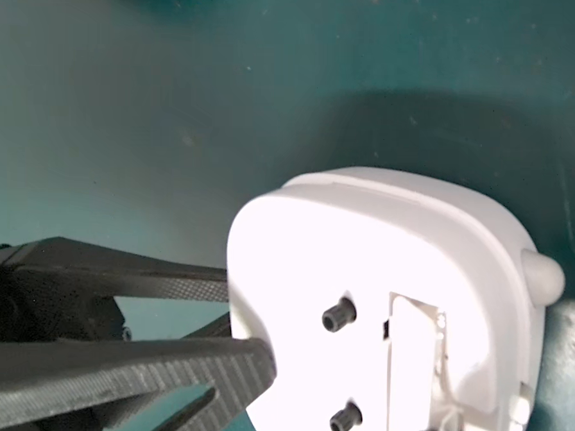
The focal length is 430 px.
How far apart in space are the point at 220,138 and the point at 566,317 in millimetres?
151

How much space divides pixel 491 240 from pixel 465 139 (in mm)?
37

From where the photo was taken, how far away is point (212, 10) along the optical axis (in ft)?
0.61

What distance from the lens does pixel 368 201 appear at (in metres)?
0.11

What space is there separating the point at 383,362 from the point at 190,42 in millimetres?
152

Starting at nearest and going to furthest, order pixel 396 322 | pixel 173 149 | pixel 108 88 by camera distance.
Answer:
pixel 396 322
pixel 173 149
pixel 108 88

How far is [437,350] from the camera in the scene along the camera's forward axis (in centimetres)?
9.1

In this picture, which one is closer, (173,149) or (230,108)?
(230,108)

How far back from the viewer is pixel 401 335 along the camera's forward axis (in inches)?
3.83

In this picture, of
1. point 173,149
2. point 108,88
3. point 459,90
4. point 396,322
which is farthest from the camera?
point 108,88

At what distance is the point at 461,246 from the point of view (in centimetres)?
9.2

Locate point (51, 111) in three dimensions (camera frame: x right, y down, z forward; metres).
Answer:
(-0.127, -0.056, 0.307)

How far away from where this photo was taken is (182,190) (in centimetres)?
22.9

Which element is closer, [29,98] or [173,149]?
[173,149]

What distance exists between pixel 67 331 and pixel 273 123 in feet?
0.32

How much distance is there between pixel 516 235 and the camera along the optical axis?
102mm

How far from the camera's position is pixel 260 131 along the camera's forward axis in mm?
182

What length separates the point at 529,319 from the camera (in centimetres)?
9.1

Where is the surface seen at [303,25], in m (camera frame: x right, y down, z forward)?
(0.007, -0.062, 0.155)

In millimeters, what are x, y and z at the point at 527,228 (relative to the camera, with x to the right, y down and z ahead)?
(68, 3, 111)

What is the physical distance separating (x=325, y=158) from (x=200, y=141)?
0.234 feet

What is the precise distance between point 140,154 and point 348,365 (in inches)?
6.74
